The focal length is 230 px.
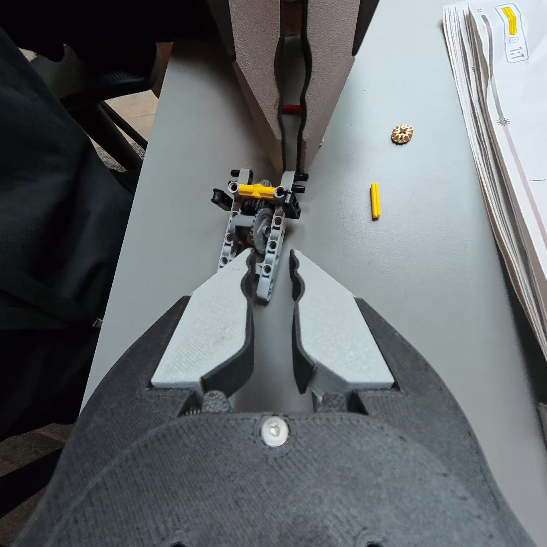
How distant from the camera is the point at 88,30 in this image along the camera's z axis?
0.24 metres

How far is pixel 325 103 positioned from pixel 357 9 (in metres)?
0.04

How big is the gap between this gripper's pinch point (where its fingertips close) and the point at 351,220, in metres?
0.06

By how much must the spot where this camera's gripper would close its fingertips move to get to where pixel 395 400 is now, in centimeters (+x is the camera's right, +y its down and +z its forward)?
(3.2, 4.7, -9.3)

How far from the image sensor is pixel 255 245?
0.477 ft

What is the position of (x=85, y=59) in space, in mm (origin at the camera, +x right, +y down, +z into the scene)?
(-232, -265, 284)

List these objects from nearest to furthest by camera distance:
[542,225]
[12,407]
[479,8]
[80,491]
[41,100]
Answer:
[80,491] → [542,225] → [479,8] → [12,407] → [41,100]

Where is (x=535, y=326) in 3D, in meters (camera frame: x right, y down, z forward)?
(0.121, 0.025, 0.106)

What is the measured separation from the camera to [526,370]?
11.1 cm

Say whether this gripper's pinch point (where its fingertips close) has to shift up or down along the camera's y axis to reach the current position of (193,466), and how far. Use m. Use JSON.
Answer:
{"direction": "down", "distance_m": 0.051}

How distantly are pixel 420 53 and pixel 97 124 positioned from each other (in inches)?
17.84

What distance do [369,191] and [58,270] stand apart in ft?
0.84

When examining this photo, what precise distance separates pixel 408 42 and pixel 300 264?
192 mm

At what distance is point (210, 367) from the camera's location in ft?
0.22

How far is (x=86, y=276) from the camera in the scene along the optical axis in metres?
0.21

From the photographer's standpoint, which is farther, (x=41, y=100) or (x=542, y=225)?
(x=41, y=100)

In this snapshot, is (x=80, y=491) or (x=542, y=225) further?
(x=542, y=225)

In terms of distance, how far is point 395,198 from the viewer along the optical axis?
0.480ft

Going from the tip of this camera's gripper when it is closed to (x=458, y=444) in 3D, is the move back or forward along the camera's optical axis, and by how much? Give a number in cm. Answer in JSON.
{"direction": "back", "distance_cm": 10.1}

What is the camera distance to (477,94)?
0.474 ft

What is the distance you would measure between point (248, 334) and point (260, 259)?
88mm

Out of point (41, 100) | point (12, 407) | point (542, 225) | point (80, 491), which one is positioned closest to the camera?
point (80, 491)

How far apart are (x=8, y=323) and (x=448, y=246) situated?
0.29m

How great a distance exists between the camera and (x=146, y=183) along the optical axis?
20.6 centimetres

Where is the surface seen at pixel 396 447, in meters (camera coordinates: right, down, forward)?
(0.025, 0.036, 0.047)

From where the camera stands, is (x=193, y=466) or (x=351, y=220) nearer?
(x=193, y=466)

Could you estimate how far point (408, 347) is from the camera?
7.4 cm
